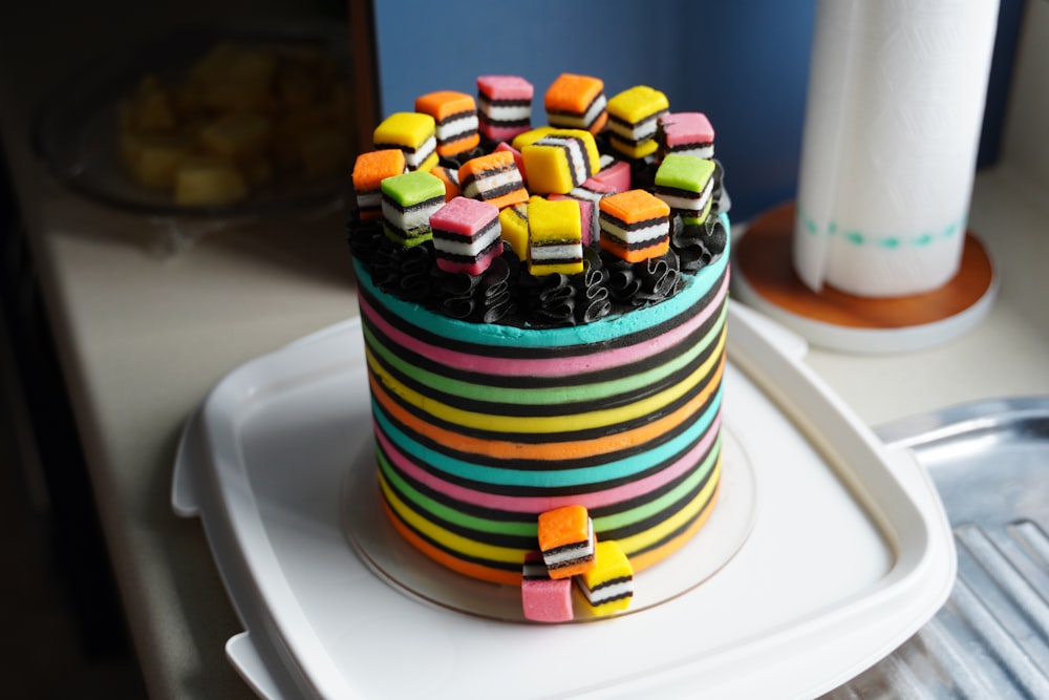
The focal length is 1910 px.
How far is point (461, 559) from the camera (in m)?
0.905
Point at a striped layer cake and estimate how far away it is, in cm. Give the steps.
Location: (547, 425)
Endpoints: (377, 441), (720, 409)
Size in the image = √((720 − 377)² + (441 − 409)²) = 344 px
Real size ≈ 15.5 cm
Depth = focal length × real size / size in the image = 1910 × 15.5 / 344 = 86.1 cm
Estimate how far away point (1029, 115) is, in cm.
124.4
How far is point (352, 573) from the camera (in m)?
0.918
